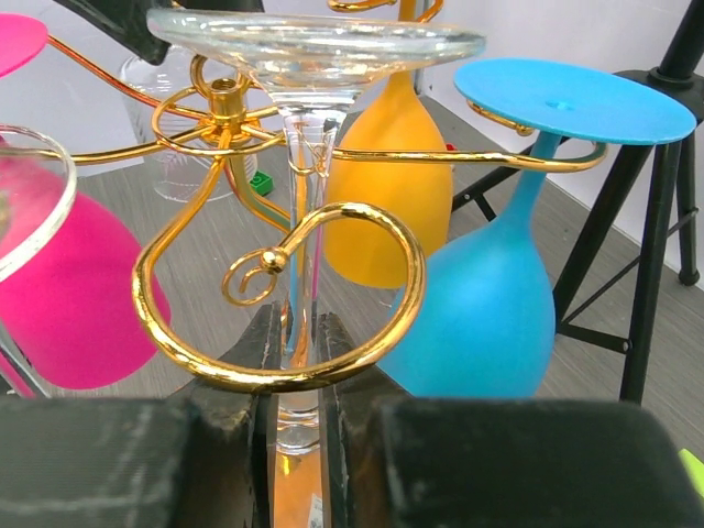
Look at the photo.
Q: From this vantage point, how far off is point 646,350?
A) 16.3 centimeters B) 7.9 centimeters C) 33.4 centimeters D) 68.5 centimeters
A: C
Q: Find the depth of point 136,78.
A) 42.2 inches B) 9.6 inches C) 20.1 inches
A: B
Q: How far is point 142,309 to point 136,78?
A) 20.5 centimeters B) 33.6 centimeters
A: A
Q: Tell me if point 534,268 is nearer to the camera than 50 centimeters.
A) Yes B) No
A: A
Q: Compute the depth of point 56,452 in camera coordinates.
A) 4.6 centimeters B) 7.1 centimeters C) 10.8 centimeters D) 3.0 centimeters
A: D
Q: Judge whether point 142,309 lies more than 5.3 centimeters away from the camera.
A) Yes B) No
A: A
